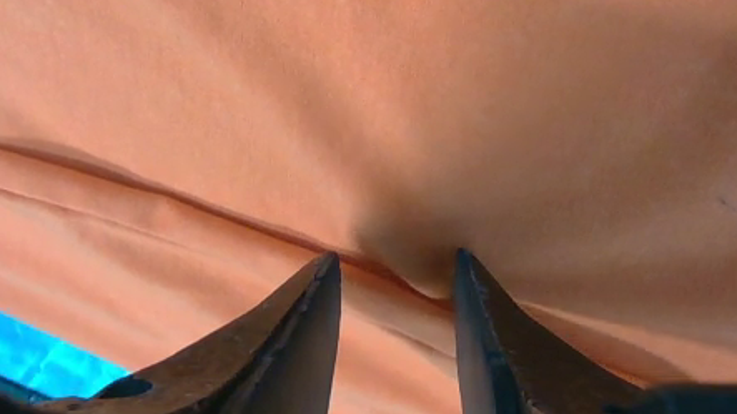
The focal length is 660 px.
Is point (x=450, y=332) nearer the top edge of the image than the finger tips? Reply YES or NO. NO
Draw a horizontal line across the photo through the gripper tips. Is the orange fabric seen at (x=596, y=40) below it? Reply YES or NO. NO
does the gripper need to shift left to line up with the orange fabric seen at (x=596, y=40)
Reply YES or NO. NO
